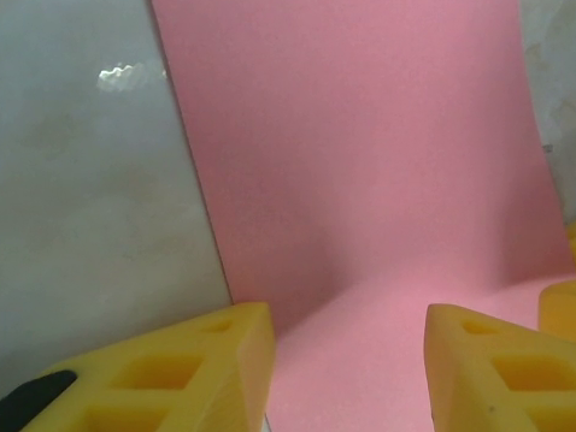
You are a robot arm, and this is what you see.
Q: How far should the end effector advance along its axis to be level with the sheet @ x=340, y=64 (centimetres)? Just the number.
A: 2.5
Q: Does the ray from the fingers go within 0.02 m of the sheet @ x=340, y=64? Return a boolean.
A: False
